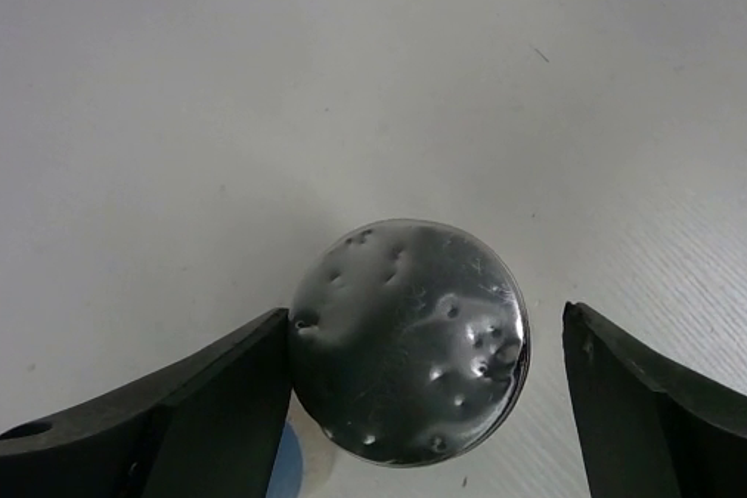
The real-world width of the silver-lidded jar is close to 0.055 metres.
Looking through the camera, the silver-lidded jar is about 0.132 metres away.
